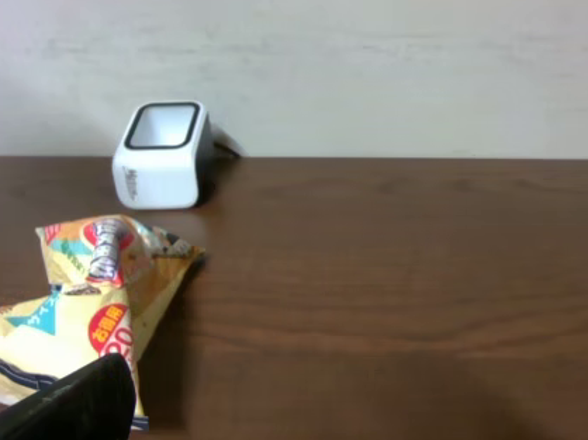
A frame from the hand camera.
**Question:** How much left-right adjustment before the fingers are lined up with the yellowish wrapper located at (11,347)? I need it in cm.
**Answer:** Approximately 17 centimeters left.

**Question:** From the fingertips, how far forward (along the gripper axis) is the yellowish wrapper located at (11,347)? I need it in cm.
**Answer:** The yellowish wrapper located at (11,347) is 11 centimeters ahead.

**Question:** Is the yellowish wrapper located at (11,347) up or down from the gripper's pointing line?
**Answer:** In the end effector's frame, pointing straight at the yellowish wrapper located at (11,347) requires the gripper to move down.

